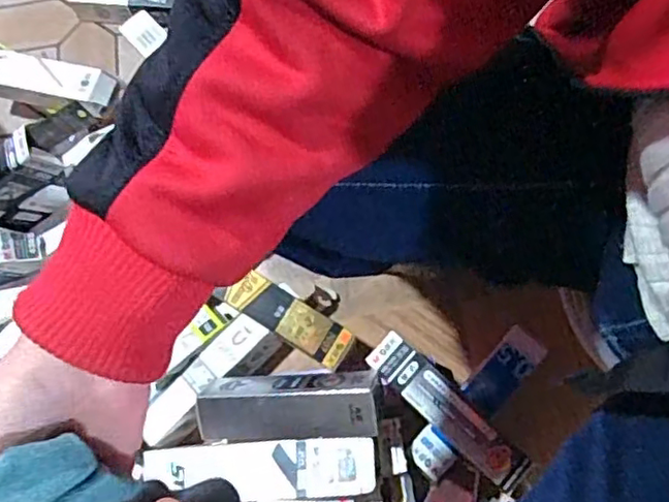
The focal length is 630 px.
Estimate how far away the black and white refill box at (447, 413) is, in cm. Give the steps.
Opposite edges: (376, 346), (515, 491)
Actual size ≈ 19.5 cm
Size in the image = √((515 − 376)² + (491 − 346)²) = 201 px
Distance from the camera = focal length × actual size ÷ size in the image = 630 × 19.5 ÷ 201 = 61.1 cm
